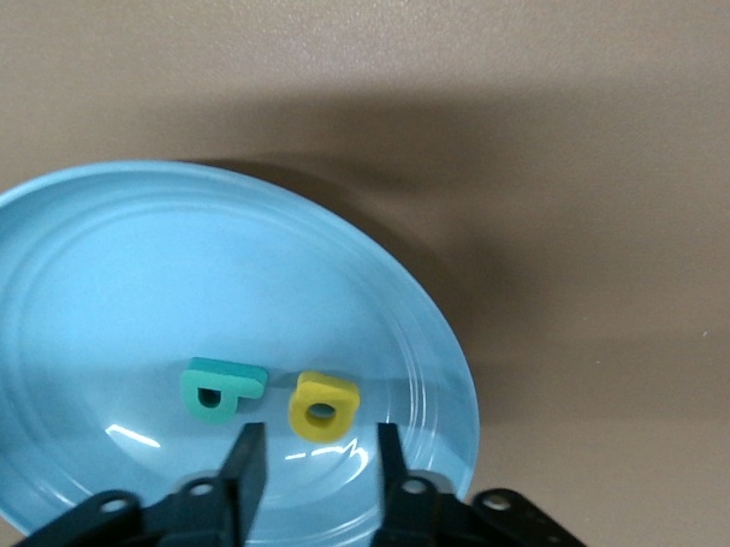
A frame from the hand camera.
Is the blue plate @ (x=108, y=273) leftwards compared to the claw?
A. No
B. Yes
B
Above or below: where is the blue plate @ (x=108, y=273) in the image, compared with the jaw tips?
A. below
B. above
B
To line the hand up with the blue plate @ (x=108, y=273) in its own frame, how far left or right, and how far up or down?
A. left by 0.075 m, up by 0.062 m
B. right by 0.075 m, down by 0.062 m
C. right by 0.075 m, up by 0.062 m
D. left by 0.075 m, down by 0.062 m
A
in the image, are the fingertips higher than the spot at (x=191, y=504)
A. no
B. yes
B
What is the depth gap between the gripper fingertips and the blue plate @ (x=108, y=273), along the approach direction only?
0.006 m
